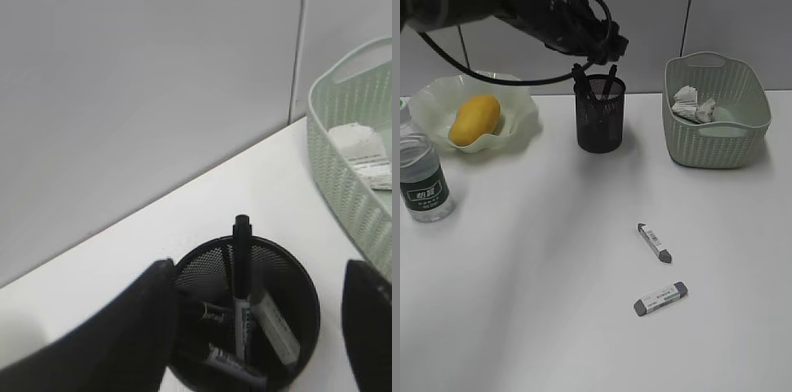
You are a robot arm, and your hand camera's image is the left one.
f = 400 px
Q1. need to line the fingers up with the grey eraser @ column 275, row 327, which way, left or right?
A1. Right.

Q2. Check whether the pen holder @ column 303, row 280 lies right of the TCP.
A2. Yes.

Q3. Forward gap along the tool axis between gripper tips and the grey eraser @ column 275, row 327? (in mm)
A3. 63 mm.

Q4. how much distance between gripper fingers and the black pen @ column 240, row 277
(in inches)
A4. 3.8 in.

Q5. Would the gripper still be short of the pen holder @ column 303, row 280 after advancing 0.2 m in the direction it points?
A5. No.

